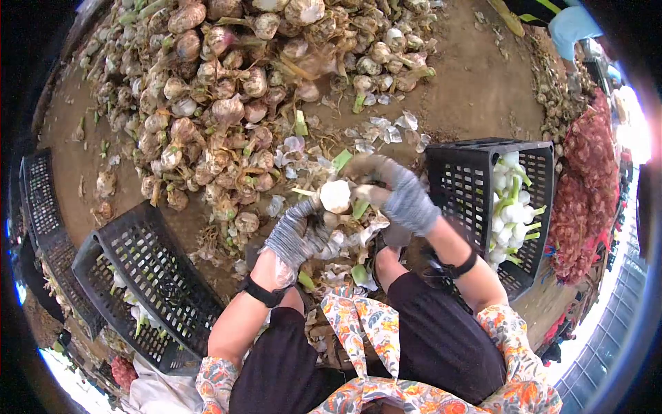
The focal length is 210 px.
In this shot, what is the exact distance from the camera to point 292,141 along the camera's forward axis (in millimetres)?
434

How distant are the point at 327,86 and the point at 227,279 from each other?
1.830 ft

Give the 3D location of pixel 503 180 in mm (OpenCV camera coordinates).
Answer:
(436, -75, 398)

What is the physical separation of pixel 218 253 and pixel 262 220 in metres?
0.164

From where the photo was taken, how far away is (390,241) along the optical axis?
0.484 metres

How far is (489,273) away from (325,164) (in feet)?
1.299

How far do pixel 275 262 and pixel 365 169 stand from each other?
0.182 m

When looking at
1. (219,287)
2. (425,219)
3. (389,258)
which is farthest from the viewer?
(219,287)

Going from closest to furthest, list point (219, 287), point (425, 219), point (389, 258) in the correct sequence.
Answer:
point (425, 219) < point (389, 258) < point (219, 287)

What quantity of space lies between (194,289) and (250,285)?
0.321 m

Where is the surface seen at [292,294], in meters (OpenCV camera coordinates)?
(-0.088, 0.197, 0.462)

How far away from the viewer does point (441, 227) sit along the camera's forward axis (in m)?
0.262

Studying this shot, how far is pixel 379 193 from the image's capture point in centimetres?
26.8

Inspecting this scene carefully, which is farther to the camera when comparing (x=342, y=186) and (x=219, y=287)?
(x=219, y=287)

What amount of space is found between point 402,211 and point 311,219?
140mm

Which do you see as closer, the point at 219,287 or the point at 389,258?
the point at 389,258

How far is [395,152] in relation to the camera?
48.3 cm

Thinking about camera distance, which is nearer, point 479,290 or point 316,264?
point 479,290

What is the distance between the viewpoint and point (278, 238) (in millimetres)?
289

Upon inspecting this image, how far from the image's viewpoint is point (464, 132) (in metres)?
0.487

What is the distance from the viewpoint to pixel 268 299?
0.286m

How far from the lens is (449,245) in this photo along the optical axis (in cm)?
26.6

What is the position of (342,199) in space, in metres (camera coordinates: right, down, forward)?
(0.016, -0.014, 0.278)
